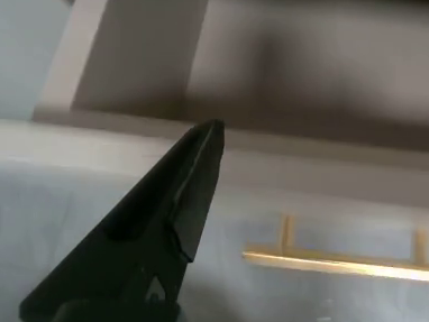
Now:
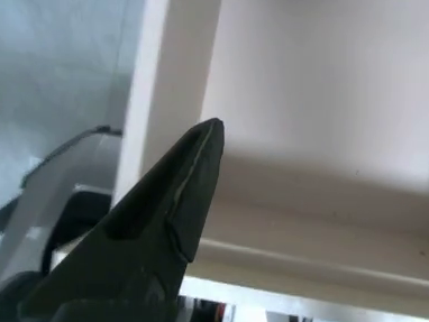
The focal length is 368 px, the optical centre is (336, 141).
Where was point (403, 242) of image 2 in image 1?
out of view
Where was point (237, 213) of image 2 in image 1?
out of view
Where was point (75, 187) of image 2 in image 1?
out of view
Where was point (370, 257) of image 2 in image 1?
out of view
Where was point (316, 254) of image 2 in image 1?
out of view
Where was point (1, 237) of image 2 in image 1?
out of view
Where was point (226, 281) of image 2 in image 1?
out of view
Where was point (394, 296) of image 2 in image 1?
out of view
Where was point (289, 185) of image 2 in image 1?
out of view
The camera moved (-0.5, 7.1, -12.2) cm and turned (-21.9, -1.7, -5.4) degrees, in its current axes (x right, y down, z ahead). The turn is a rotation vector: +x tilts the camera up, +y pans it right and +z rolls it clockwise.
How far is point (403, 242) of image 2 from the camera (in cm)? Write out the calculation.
Same point in image 1: out of view, so can't triangulate
Depth ≈ 42.8 cm
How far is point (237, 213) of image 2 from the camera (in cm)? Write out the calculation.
Same point in image 1: out of view, so can't triangulate
Depth ≈ 41.2 cm
